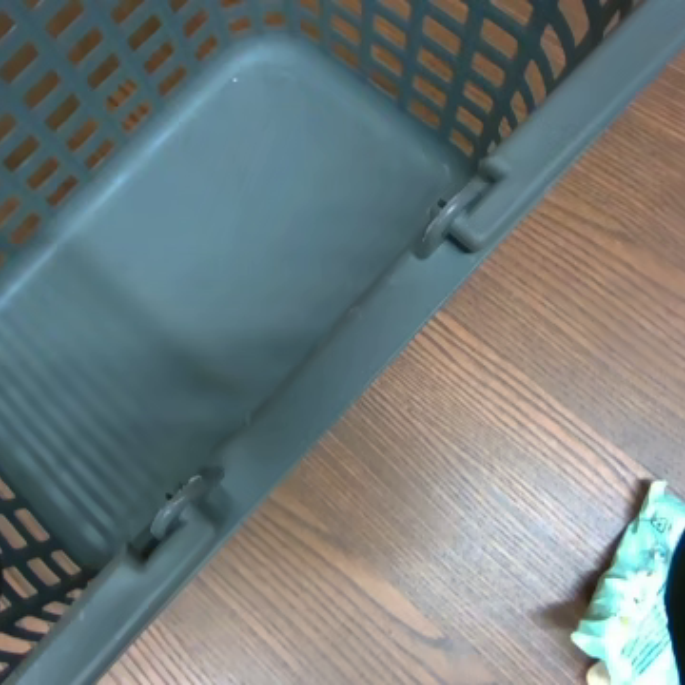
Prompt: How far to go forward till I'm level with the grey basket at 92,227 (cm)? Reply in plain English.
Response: 37 centimeters or so.

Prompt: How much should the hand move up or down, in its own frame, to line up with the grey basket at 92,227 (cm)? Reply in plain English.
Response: It's 5 centimeters down.

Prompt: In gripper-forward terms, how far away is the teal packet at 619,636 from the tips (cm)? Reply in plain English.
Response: 18 centimeters.

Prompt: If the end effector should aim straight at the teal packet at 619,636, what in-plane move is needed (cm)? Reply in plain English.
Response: Slide 18 centimeters right and 24 centimeters down.

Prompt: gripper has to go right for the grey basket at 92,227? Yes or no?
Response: No.

